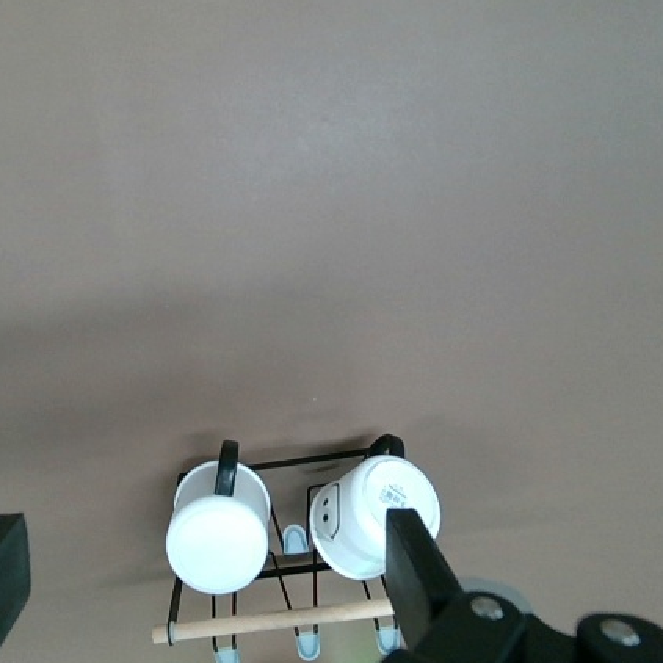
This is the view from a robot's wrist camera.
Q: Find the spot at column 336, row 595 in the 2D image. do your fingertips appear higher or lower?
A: higher
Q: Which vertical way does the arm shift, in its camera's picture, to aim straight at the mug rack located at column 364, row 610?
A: down
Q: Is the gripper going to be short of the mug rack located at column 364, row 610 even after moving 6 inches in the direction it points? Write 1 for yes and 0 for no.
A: 1
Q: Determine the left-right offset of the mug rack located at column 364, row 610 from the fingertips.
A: right by 4 inches
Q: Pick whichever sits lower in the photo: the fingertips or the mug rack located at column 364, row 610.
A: the mug rack located at column 364, row 610
